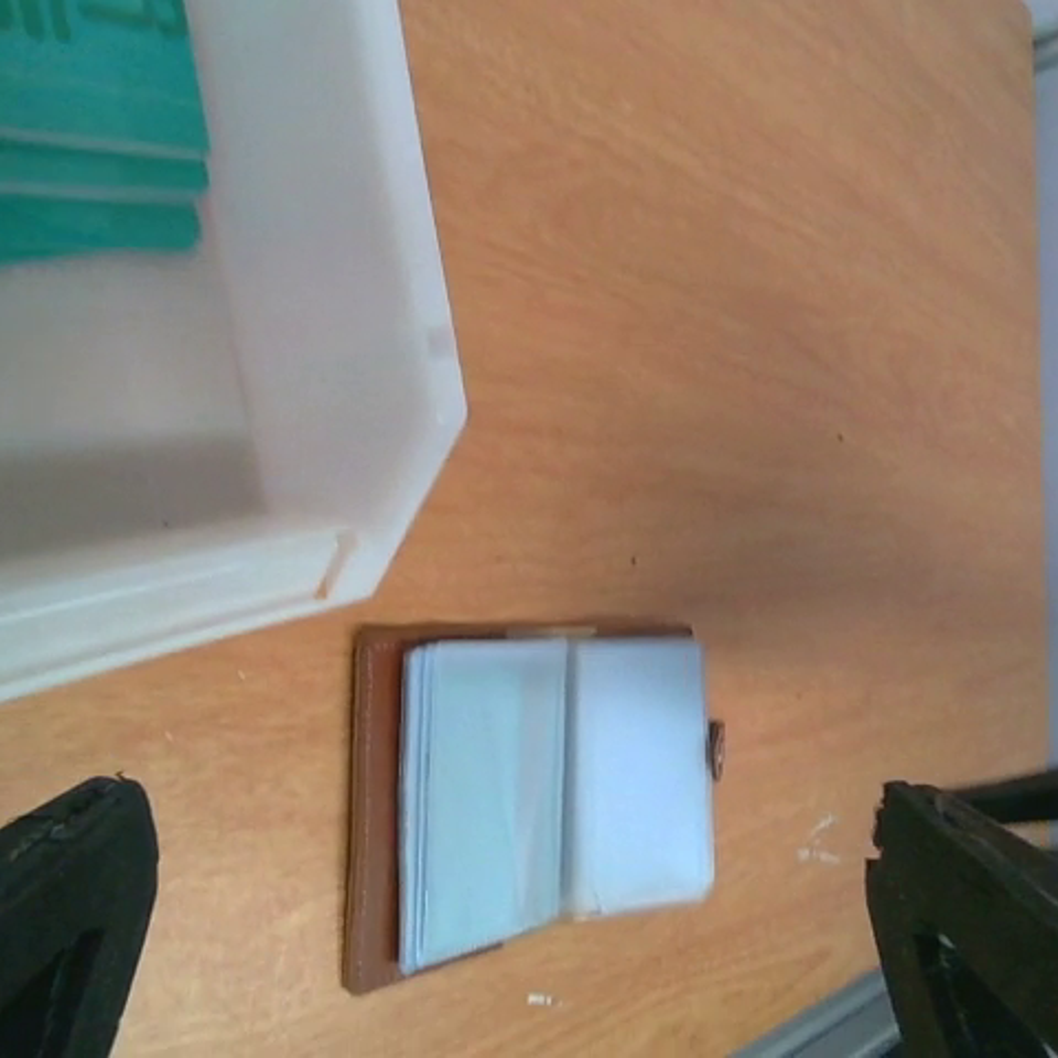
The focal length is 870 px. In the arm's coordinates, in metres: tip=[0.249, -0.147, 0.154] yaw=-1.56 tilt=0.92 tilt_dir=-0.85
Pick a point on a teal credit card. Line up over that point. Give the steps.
Teal credit card: at (87, 76)
Where the gripper would land: (70, 705)
Error right in the picture ≈ -0.010 m
Error up in the picture ≈ 0.141 m
Picture right, in the arm's axes = (cos(yaw), sin(yaw)) = (cos(-1.56), sin(-1.56)) = (0.011, -1.000)
Picture up, in the arm's axes = (-sin(yaw), cos(yaw)) = (1.000, 0.011)
Move = error right * picture right + error up * picture up = -0.010 * (0.011, -1.000) + 0.141 * (1.000, 0.011) = (0.141, 0.012) m
Target = tip + move = (0.249, -0.147) + (0.141, 0.012) = (0.390, -0.135) m
Length of the move = sqrt(0.141^2 + 0.012^2) = 0.142 m
Lined up before moving (within 0.02 m)? 0.142 >= 0.02, so no
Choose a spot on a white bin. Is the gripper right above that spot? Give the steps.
White bin: at (82, 468)
Where the gripper would land: (70, 705)
Error right in the picture ≈ -0.001 m
Error up in the picture ≈ 0.055 m
Picture right, in the arm's axes = (cos(yaw), sin(yaw)) = (cos(-1.56), sin(-1.56)) = (0.011, -1.000)
Picture up, in the arm's axes = (-sin(yaw), cos(yaw)) = (1.000, 0.011)
Move = error right * picture right + error up * picture up = -0.001 * (0.011, -1.000) + 0.055 * (1.000, 0.011) = (0.055, 0.002) m
Target = tip + move = (0.249, -0.147) + (0.055, 0.002) = (0.304, -0.145) m
Length of the move = sqrt(0.055^2 + 0.002^2) = 0.055 m
Lined up (within 0.02 m)? 0.055 >= 0.02, so no
